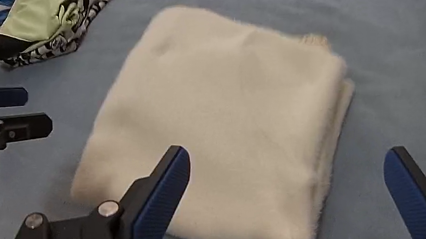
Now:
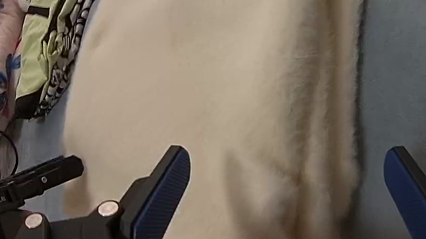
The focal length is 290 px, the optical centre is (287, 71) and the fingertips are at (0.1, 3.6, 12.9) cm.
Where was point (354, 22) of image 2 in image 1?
[342, 117]
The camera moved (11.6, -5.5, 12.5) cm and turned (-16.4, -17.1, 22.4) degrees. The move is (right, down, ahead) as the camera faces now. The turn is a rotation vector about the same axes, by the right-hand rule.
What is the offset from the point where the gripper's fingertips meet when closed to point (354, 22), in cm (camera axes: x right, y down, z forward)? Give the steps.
Same point in image 1: (342, 117)
Lens distortion: small
Corrected for the turn = (342, 117) rotated by (16.4, 17.1, -22.4) degrees = (438, -11)
Disparity in x = 438 - 354 = 84 px
Pixels from centre = 438 - 287 = 151 px
Depth = (focal length · move right - pixels from centre · move ahead) / disparity = (290 · 11.6 - 151 · 12.5) / 84 = (3364 - 1887.5) / 84 = 1476.5 / 84 = 17.6 cm
Right of the camera ≈ 4.2 cm
Down from the camera ≈ -3.1 cm
Offset = (right, down, depth) - fingertips = (4.2, -3.1, 17.6) - (0.1, 3.6, 12.9) = (4.1, -6.7, 4.7) cm
If I closed now, would that point be between the fingertips? no
